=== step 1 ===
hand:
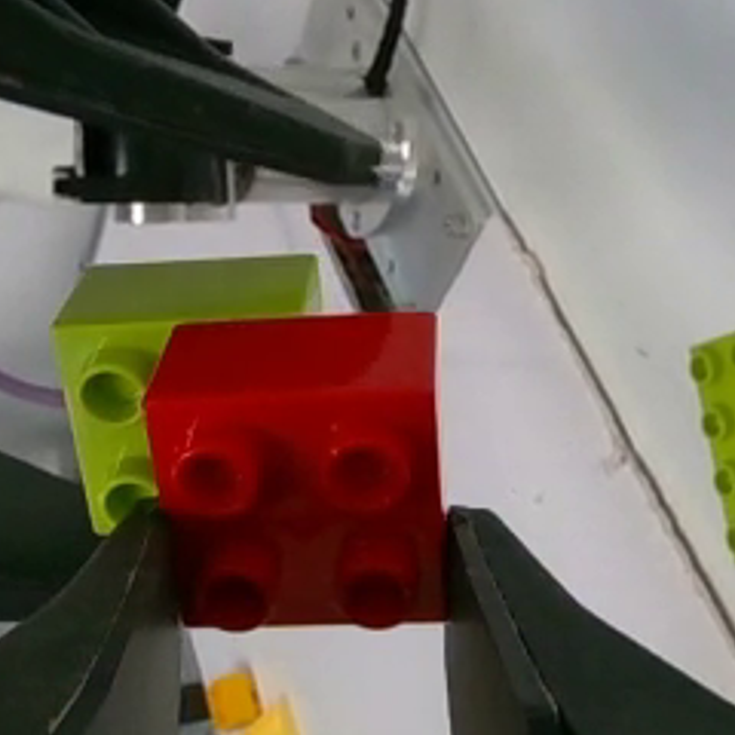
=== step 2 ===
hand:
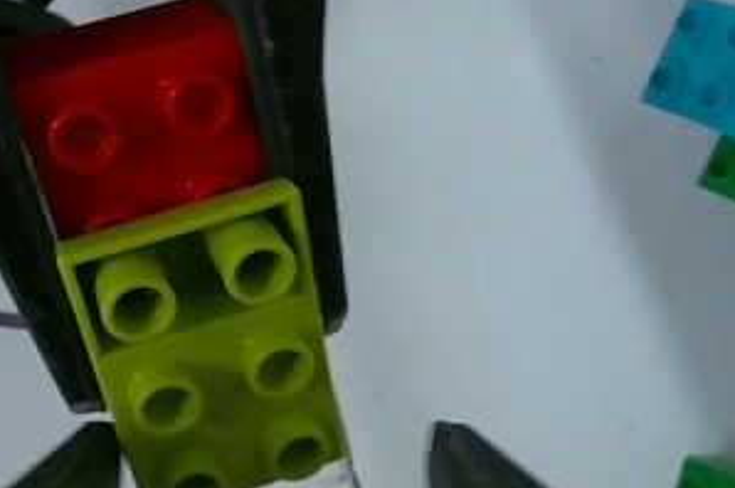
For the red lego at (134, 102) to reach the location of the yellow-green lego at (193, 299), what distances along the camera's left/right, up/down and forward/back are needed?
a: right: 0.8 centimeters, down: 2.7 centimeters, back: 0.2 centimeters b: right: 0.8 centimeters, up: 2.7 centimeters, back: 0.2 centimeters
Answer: a
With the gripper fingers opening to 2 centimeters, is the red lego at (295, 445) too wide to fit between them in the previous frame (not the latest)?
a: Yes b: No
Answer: a
